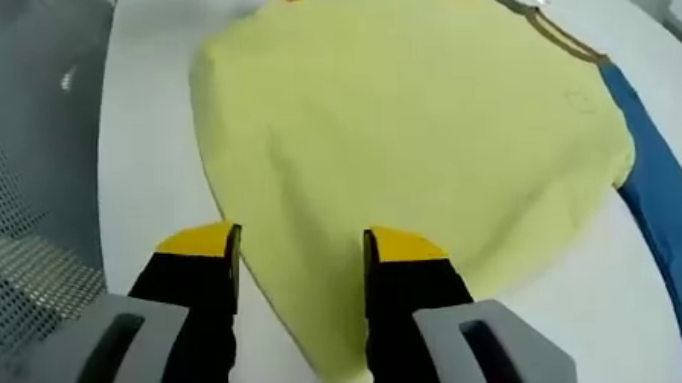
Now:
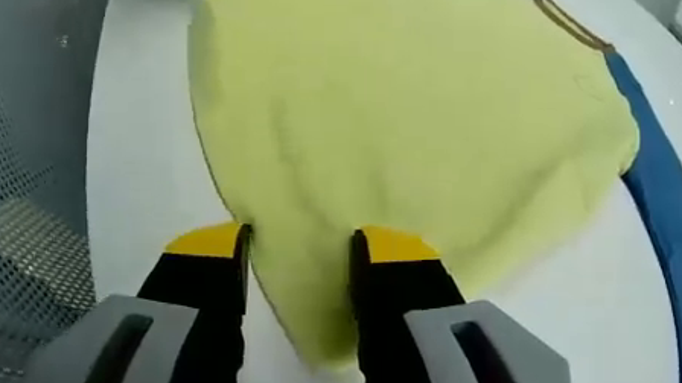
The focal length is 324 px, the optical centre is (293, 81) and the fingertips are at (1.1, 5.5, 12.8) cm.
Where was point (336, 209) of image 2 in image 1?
[337, 231]
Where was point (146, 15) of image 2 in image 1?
[149, 55]
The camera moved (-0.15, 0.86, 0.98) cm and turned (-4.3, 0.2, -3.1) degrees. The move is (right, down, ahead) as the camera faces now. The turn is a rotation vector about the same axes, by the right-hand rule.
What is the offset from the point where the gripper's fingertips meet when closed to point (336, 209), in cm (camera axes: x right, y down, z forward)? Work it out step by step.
In image 1: (337, 231)
Lens distortion: small
Without the rotation = (337, 231) rotated by (4.3, -0.2, 3.1) degrees = (327, 204)
Disparity in x = 327 - 336 = -9 px, too small to triangulate
Depth ≈ 12.9 cm
Right of the camera ≈ 1.8 cm
Down from the camera ≈ 5.4 cm
From the fingertips = (right, down, depth) - fingertips = (1.8, 5.4, 12.9) - (1.1, 5.5, 12.8) = (0.7, -0.1, 0.1) cm
If I closed now, would that point be between the fingertips? yes
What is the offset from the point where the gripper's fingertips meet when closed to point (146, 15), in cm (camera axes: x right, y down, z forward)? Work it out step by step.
In image 1: (149, 55)
Lens distortion: too large to triangulate
Depth ≈ 24.1 cm
Right of the camera ≈ -12.0 cm
Down from the camera ≈ -5.3 cm
From the fingertips = (right, down, depth) - fingertips = (-12.0, -5.3, 24.1) - (1.1, 5.5, 12.8) = (-13.1, -10.8, 11.3) cm
If I closed now, would that point be between the fingertips? no
